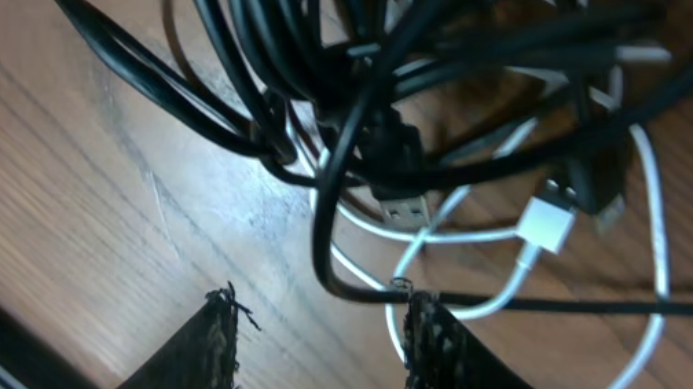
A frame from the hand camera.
the spot at pixel [360, 210] distance from lens: 7 inches
depth to the spot at pixel [255, 204]: 7 inches
the spot at pixel [360, 210] to the spot at pixel [88, 164] dist: 5 inches
viewer distance to the spot at pixel [140, 352]: 9 inches
camera depth of the spot at pixel [264, 216]: 7 inches
distance from camera to the spot at pixel [84, 261]: 8 inches
range to the spot at pixel [191, 215]: 7 inches
